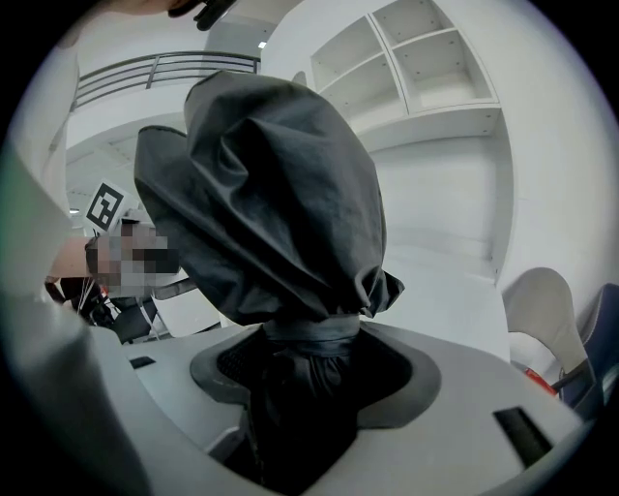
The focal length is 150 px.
**Question:** the depth at point column 385, row 157?
[1] 42.6 centimeters [2] 63.7 centimeters [3] 95.4 centimeters [4] 142.9 centimeters
**Answer:** [2]

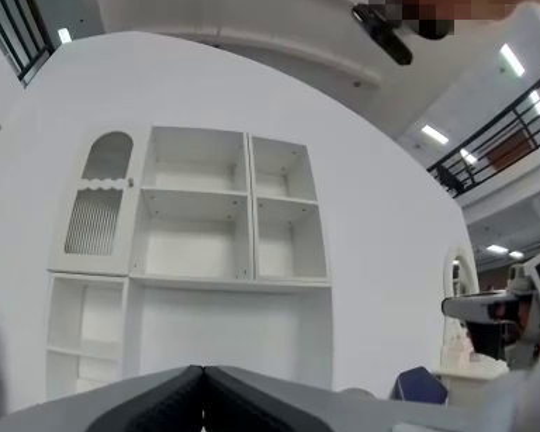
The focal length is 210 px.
**Question:** the depth at point column 256, row 173?
[1] 55.2 centimeters [2] 116.5 centimeters
**Answer:** [2]

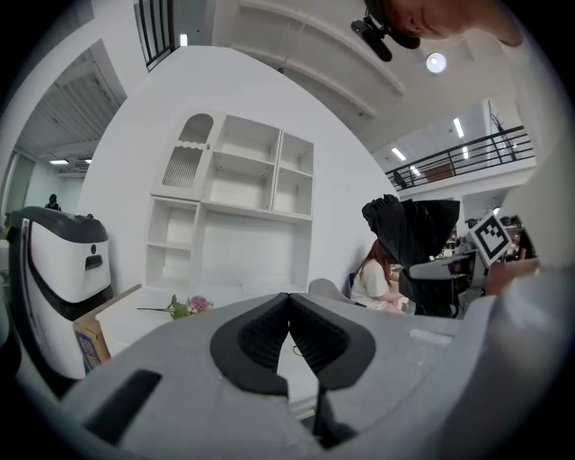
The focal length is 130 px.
**Question:** the depth at point column 258, row 276?
[1] 187.4 centimeters [2] 51.1 centimeters [3] 26.7 centimeters [4] 97.8 centimeters
**Answer:** [4]

